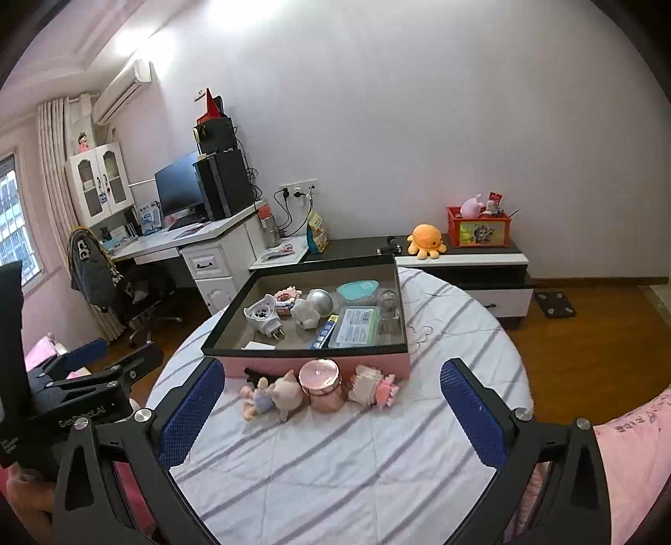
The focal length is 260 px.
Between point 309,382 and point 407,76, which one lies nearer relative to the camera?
point 309,382

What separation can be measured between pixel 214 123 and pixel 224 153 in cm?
19.1

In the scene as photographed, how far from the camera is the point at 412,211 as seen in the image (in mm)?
1380

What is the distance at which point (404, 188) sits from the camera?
4.338 ft

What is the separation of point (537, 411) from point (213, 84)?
2510 millimetres

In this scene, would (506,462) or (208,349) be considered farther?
(208,349)

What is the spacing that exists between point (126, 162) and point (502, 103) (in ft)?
9.66

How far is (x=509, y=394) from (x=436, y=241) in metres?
1.03

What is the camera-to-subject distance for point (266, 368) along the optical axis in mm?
316

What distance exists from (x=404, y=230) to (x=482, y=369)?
4.200 feet

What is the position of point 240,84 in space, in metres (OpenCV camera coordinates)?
(-0.555, -1.256, 1.158)

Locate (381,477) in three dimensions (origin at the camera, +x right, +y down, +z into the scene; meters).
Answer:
(0.048, 0.180, 0.193)

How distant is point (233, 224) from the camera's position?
1266 mm

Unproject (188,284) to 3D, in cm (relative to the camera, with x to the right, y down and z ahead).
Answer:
(-133.6, -3.3, 218.2)

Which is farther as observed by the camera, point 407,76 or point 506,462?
point 407,76

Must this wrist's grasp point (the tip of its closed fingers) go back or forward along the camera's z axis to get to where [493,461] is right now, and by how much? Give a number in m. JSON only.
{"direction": "back", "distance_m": 0.072}

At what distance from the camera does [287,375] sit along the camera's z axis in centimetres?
28.7

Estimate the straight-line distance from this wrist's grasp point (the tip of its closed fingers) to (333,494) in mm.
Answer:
168

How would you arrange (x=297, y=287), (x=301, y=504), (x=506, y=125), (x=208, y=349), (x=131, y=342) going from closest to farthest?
(x=301, y=504) → (x=208, y=349) → (x=297, y=287) → (x=506, y=125) → (x=131, y=342)

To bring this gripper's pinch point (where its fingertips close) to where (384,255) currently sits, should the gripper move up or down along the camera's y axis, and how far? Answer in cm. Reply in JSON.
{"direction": "up", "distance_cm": 9.4}

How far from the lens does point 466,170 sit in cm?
117.2

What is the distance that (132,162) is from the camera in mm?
1624

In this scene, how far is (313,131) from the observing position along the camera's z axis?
4.146ft

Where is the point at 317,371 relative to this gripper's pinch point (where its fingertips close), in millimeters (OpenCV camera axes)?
(-16, 55, 144)

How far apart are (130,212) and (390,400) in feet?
8.86

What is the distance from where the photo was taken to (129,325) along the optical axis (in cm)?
193.8

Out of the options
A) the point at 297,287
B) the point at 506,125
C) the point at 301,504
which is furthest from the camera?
the point at 506,125
